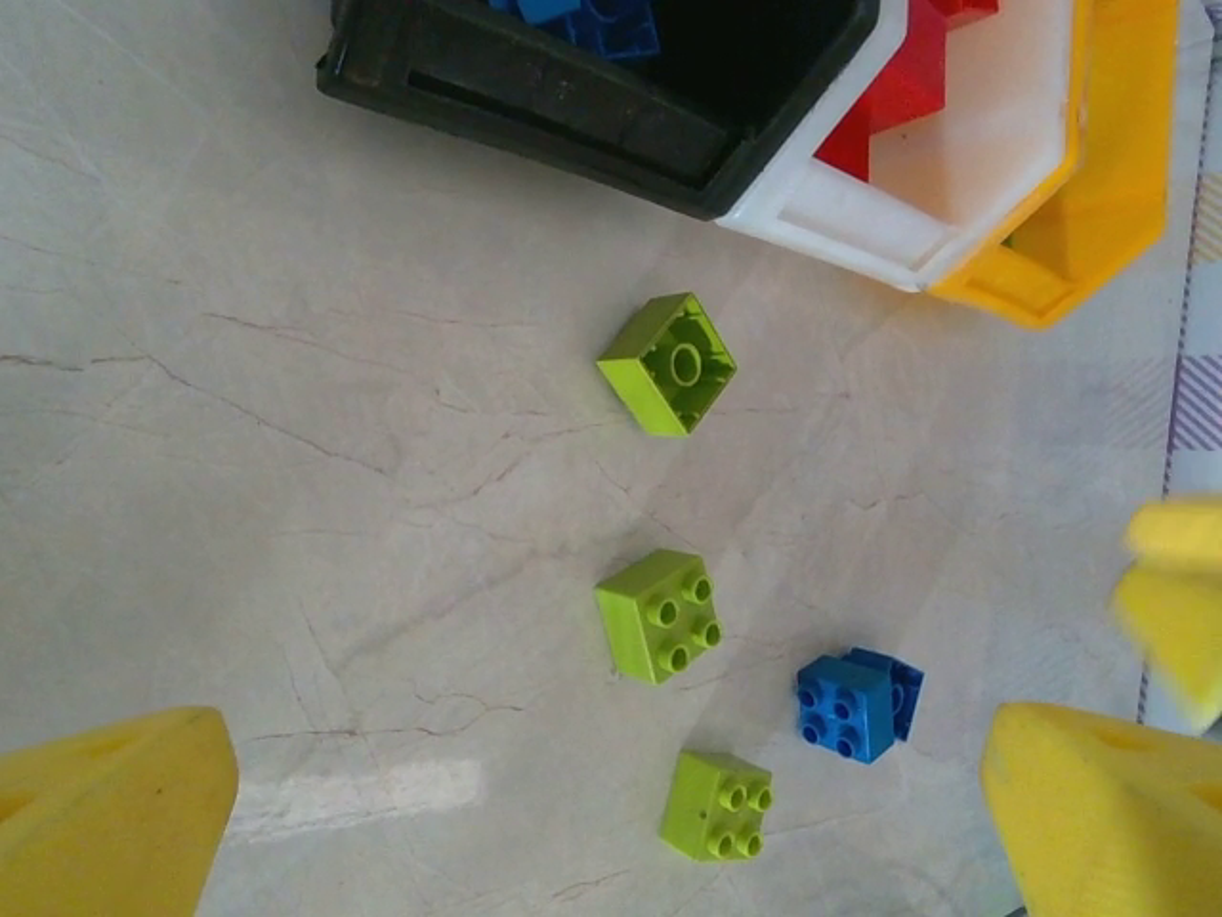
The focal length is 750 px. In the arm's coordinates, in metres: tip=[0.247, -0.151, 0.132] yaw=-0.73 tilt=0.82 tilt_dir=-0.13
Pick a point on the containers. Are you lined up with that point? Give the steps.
Containers: at (841, 220)
Going straight down, the gripper lands at: (287, 599)
Error right in the image ≈ 0.165 m
Error up in the image ≈ 0.110 m
Image right, in the arm's axes = (cos(yaw), sin(yaw)) = (cos(-0.73), sin(-0.73)) = (0.745, -0.667)
Image up, in the arm's axes = (-sin(yaw), cos(yaw)) = (0.667, 0.745)
Move = error right · image right + error up · image up = 0.165 · (0.745, -0.667) + 0.110 · (0.667, 0.745) = (0.196, -0.028) m
Goal = tip + move = (0.247, -0.151) + (0.196, -0.028) = (0.443, -0.179) m
Length of the move = √(0.196² + (-0.028)²) = 0.198 m
Lined up (within 0.02 m)? 0.198 ≥ 0.02, so no
